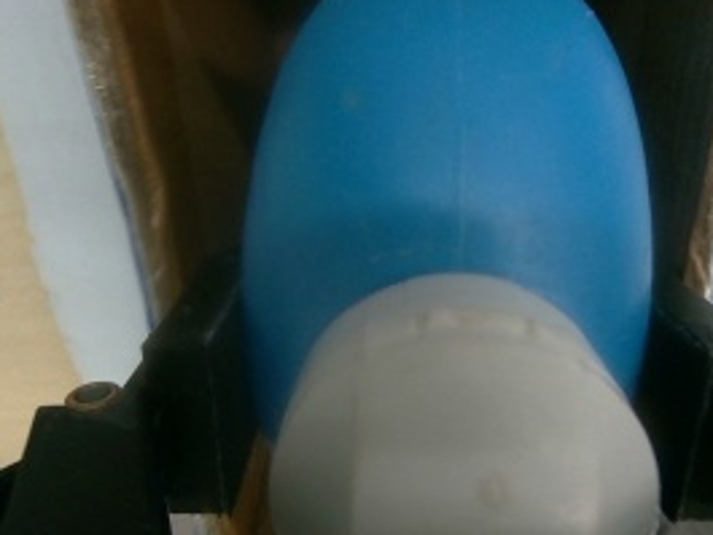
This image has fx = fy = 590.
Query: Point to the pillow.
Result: I can't spot any pillow.
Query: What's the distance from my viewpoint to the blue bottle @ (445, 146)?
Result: 7.1 cm
